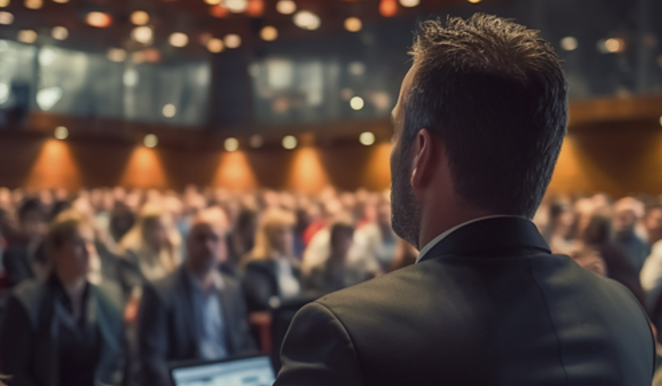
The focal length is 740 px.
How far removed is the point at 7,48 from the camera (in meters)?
16.6

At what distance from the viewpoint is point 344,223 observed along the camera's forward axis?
5.74 metres

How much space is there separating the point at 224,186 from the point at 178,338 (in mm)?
16365

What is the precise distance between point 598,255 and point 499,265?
13.2ft

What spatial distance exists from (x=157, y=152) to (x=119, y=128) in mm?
1857

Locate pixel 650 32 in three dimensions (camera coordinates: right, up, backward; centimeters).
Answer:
(559, 281, -1319)

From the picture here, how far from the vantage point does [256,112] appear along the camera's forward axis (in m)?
19.5

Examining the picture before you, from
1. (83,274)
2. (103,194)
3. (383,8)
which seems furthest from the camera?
(383,8)

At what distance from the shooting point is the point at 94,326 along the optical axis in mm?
3729

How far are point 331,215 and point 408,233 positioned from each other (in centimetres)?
772

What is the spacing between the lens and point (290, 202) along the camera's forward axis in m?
11.3

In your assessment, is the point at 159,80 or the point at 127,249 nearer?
the point at 127,249

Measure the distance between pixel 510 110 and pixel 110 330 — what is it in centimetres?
345

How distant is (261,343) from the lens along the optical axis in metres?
5.02

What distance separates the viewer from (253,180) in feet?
67.2

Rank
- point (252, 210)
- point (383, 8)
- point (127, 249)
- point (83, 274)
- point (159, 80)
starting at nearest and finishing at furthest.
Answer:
point (83, 274)
point (127, 249)
point (252, 210)
point (383, 8)
point (159, 80)

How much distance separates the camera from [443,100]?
40.3 inches

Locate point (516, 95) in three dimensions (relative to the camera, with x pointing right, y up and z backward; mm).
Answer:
(251, 132, -1012)

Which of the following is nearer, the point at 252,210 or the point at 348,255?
the point at 348,255

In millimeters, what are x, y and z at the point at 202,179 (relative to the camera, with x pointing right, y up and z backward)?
(-3561, 369, -20395)

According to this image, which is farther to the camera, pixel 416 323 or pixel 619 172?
pixel 619 172

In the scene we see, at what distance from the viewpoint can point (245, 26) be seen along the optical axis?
1766 centimetres

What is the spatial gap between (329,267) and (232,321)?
143 centimetres
